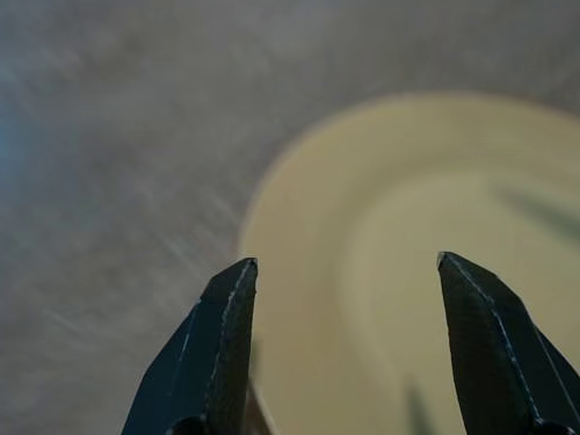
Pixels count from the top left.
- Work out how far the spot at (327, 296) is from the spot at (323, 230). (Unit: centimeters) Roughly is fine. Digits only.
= 3
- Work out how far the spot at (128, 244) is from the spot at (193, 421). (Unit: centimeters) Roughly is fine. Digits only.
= 12
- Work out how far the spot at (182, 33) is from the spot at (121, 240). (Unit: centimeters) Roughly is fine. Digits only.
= 16
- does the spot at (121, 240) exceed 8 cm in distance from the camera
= yes
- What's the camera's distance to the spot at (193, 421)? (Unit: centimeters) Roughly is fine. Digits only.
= 7
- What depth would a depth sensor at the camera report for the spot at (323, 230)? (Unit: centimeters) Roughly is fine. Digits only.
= 18
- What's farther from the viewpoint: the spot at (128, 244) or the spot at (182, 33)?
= spot at (182, 33)
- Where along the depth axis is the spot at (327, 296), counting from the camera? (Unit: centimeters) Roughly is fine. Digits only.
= 16
